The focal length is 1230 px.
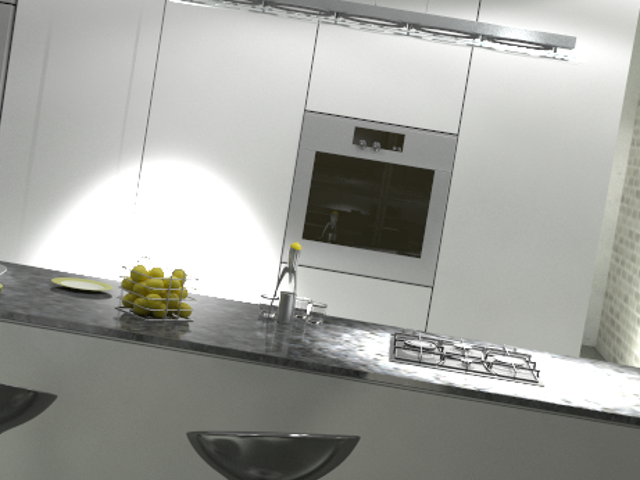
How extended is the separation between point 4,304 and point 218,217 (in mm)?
1860

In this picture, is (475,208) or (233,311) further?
(475,208)

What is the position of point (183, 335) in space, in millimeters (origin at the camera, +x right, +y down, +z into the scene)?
(-419, 292, 3820)

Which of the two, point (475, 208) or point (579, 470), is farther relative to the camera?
point (475, 208)

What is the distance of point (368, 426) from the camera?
3725mm

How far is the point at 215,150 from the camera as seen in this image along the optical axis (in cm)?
559

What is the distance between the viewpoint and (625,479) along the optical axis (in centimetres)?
369

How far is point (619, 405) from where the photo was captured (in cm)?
379

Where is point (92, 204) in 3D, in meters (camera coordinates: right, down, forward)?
(-1.04, -0.16, 5.65)

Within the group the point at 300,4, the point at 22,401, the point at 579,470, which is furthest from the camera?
the point at 300,4

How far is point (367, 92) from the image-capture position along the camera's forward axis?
18.1 feet

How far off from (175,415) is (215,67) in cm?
222

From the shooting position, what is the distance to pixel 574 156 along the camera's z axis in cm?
548

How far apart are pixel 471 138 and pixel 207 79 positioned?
122 centimetres

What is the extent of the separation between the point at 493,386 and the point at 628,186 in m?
7.48

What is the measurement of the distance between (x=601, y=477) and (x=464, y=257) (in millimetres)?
1981

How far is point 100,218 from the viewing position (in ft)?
18.5

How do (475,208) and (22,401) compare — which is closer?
(22,401)

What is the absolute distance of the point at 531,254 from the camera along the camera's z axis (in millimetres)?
5536

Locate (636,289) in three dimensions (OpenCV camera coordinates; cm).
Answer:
(254, 39, 985)

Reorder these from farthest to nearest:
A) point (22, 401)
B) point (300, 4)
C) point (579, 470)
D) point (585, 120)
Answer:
point (585, 120) → point (300, 4) → point (579, 470) → point (22, 401)

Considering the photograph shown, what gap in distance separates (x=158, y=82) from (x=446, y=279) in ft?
5.18

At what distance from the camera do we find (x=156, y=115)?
5594 mm
